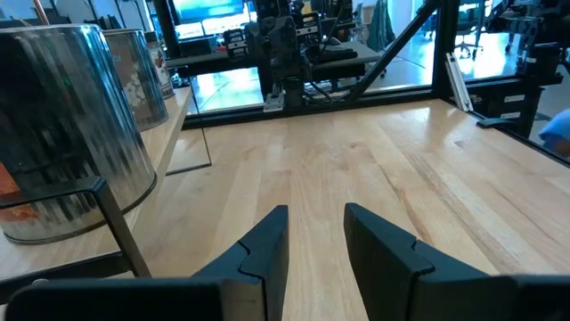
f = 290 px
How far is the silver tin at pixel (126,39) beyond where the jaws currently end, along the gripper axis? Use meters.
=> About 0.182 meters.
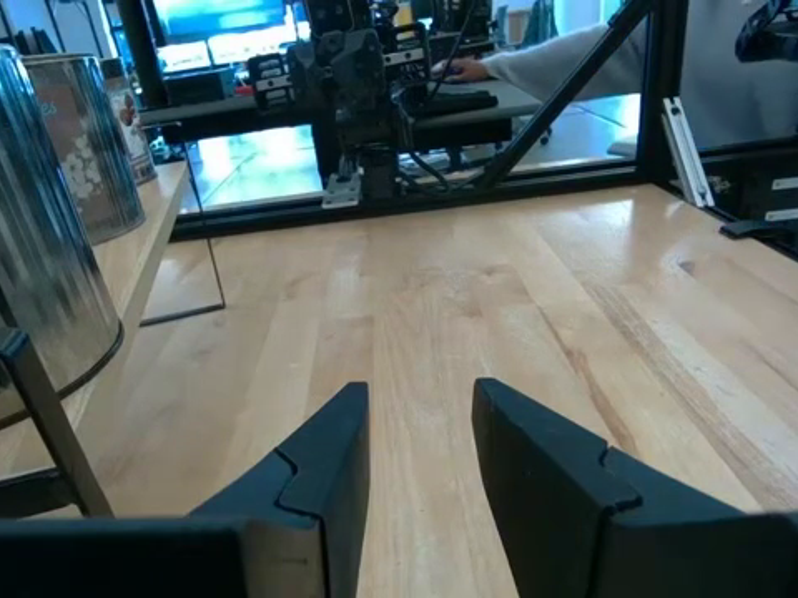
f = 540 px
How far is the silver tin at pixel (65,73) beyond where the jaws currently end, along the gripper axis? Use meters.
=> About 0.182 meters.
